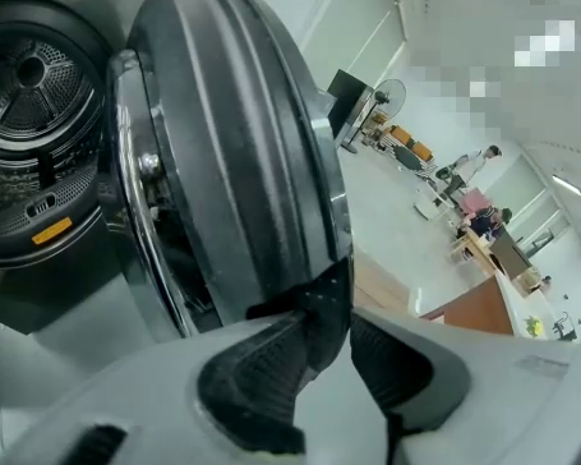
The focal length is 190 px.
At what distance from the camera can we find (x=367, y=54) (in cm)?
233.3

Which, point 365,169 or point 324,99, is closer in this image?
point 324,99

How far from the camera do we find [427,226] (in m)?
2.46

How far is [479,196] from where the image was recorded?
3.56 m

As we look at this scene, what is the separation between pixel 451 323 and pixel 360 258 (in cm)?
71.8

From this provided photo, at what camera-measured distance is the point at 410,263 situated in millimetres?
1644

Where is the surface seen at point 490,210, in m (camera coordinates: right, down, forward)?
(3.153, -0.301, 2.062)

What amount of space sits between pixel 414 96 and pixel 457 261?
4430 millimetres

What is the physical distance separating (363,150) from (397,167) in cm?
111.8

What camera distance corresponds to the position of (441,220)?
2.96 meters

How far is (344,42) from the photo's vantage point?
5.781 ft

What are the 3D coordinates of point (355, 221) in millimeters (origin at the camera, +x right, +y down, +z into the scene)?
(614, -100, 1744)

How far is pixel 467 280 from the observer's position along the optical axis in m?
1.97

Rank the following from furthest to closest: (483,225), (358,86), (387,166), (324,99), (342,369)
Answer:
(387,166) → (483,225) → (358,86) → (324,99) → (342,369)

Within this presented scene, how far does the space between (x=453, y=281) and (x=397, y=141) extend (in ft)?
13.62

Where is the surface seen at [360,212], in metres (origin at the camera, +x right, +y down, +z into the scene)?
(0.725, -0.203, 1.893)

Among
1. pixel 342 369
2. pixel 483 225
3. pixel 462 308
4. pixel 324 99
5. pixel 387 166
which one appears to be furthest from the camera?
pixel 387 166

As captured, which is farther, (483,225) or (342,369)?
(483,225)

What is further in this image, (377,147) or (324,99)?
(377,147)

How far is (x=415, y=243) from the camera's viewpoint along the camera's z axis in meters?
1.98

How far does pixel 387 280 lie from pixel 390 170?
3.04 meters

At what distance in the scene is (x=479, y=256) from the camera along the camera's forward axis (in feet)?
5.59

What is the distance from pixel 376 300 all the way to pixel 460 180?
3162 mm
